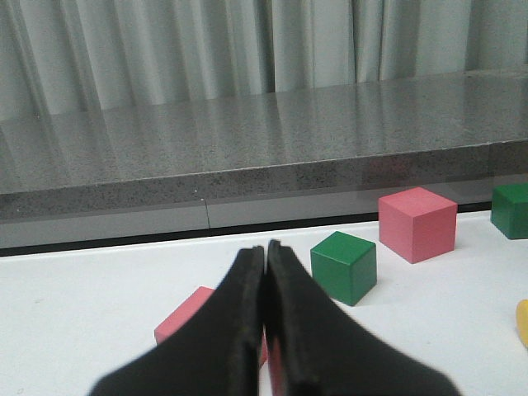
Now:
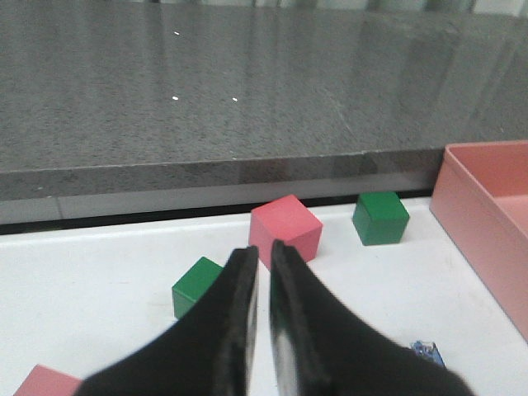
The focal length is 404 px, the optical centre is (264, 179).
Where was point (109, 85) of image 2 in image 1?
[242, 131]
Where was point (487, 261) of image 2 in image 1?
out of view
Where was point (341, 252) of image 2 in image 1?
[483, 243]
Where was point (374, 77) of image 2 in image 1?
[487, 103]
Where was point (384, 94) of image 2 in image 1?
[501, 110]
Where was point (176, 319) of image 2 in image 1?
hidden
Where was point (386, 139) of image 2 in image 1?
[512, 133]
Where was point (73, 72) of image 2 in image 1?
[214, 128]
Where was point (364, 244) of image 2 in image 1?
[509, 238]
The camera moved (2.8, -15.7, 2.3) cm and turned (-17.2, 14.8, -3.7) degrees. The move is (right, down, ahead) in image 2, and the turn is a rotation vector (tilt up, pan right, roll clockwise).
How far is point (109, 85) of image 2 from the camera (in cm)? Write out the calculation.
In image 1: (242, 131)
Lens distortion: small
Without the rotation = (242, 131) rotated by (17.2, -14.8, 3.7) degrees = (134, -13)
Shift in y = -13 - 85 = -98 px
Pixels from centre = -13 - 179 = -192 px
Depth = (focal length * move down - pixels from centre * move ahead) / shift = (404 * (-15.7) - (-192) * 2.3) / (-98) = (-6342.8 - (-441.6)) / (-98) = -5901.2 / (-98) = 60.2 cm
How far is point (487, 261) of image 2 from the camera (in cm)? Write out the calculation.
In image 1: out of view, so can't triangulate
Depth ≈ 46.4 cm
